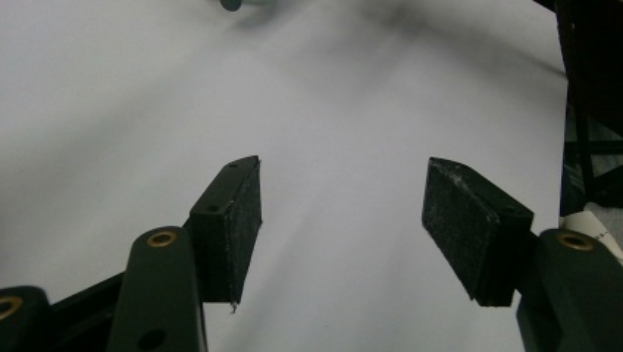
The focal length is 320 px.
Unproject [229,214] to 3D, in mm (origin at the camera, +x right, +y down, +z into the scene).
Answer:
(-19, 9, 75)

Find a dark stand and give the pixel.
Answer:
(588,66)

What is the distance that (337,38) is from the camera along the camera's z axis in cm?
27.3

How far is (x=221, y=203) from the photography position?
7.7cm

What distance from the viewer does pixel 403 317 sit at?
17.4 cm

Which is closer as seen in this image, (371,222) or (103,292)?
(103,292)

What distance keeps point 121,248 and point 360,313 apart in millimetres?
127

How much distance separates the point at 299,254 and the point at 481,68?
0.256 m

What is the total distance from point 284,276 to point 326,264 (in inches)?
0.98

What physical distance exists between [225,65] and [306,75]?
0.060 metres

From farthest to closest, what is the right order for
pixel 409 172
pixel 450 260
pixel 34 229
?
pixel 409 172 → pixel 34 229 → pixel 450 260

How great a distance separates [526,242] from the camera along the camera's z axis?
7.2 cm

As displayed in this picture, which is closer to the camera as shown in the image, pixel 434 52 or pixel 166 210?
pixel 166 210

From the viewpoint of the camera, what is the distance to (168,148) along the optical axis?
187 millimetres

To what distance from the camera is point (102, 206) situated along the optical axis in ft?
0.537

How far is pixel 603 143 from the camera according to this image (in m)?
1.095

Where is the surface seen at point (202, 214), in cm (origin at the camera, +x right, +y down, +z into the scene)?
(-2.4, 0.9, 7.2)

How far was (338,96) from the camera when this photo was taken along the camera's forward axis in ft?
0.789
